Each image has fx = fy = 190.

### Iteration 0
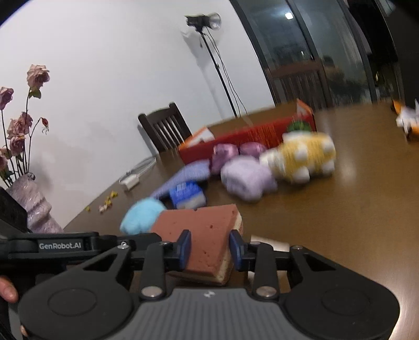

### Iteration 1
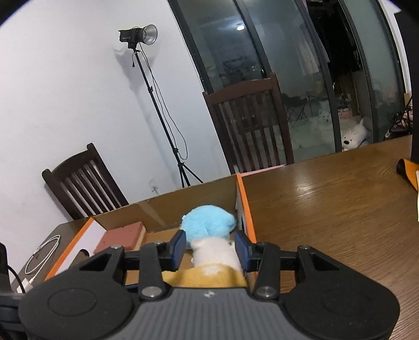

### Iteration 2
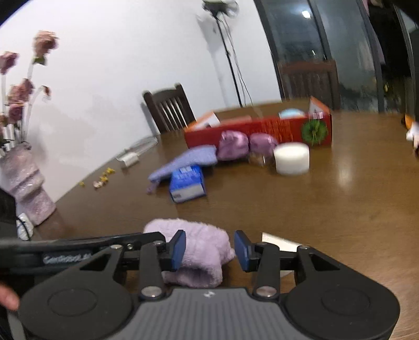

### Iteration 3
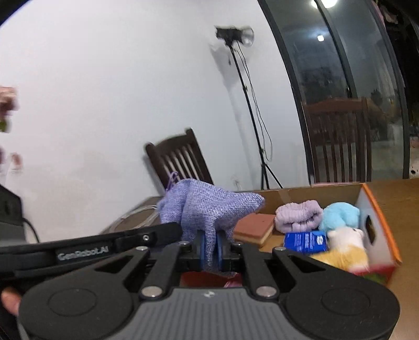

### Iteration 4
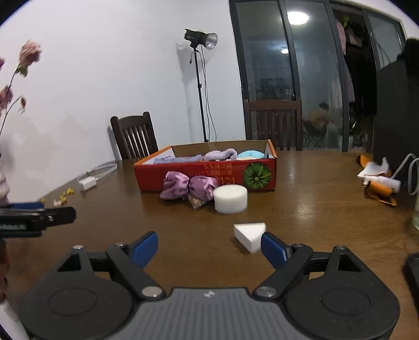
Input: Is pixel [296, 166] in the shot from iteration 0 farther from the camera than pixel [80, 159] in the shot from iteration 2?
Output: No.
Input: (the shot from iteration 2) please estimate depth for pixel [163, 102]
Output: 1007 mm.
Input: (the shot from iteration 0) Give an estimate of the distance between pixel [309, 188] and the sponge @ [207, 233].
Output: 182 mm.
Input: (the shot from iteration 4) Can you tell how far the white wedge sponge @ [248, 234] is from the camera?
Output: 238 mm.
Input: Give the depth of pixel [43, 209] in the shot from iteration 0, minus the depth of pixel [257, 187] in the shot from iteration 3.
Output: -1615 mm.
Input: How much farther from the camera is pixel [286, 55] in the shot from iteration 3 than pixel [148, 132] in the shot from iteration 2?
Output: 383 mm.
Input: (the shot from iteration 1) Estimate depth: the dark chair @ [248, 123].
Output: 973 mm.
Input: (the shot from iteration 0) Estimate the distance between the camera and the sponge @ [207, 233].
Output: 146 mm.
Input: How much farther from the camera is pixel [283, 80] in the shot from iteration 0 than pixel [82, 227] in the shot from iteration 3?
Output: 493 mm.
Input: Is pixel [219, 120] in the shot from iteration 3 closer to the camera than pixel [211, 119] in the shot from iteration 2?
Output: No.
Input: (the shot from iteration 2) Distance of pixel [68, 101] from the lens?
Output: 558 mm.
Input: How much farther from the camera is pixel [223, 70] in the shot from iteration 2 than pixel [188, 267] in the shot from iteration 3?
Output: 1666 mm.
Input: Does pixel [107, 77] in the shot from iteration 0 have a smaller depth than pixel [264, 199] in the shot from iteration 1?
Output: No.
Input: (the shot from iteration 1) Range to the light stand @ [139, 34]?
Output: 1054 mm.
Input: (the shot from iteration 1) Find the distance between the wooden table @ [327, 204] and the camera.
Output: 264 mm.
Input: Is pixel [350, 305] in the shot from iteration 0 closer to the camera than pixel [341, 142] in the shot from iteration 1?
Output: Yes.
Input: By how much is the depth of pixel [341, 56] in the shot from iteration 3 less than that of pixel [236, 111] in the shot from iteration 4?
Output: 759 mm.
